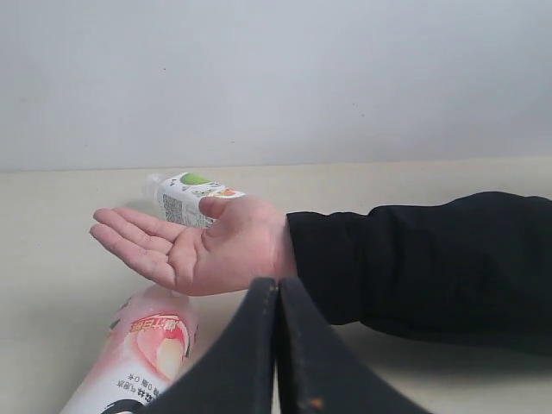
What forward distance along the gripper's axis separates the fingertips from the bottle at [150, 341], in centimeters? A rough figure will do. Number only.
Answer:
15
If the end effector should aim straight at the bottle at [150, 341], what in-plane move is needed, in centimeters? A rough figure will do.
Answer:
9 to the left, then 14 down
